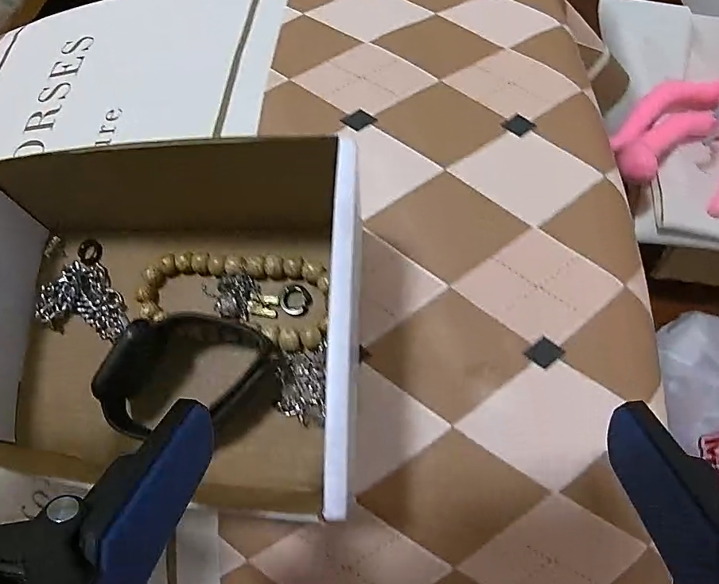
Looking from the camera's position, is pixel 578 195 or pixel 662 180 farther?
pixel 662 180

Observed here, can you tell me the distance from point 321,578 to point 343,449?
0.299 ft

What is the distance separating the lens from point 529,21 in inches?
10.39

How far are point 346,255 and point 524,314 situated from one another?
0.329ft

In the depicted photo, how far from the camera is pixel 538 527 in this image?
6.87 inches

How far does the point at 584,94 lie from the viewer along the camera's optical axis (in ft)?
0.795

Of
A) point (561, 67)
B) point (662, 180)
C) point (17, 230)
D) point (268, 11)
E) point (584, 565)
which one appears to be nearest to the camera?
point (584, 565)

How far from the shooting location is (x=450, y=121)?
241 mm

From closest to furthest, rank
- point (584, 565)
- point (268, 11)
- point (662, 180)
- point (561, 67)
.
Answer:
point (584, 565), point (561, 67), point (268, 11), point (662, 180)

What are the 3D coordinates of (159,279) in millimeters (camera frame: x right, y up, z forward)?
(-93, 5, 215)

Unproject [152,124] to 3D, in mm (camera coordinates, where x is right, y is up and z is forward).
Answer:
(-120, 93, 252)

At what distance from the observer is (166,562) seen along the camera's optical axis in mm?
179

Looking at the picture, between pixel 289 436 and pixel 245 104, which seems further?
pixel 245 104

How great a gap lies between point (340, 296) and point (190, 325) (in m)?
0.086

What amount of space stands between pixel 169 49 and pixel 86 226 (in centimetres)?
13.2

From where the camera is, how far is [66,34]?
29.1 centimetres

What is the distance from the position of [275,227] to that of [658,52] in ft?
2.160

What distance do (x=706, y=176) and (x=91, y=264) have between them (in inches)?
25.79

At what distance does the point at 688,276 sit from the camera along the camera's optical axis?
0.561 meters

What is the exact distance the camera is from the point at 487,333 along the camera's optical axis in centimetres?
20.4

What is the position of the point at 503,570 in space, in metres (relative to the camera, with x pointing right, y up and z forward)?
(0.056, -0.114, 0.171)

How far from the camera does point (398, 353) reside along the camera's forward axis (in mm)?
204

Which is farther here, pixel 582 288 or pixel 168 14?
pixel 168 14
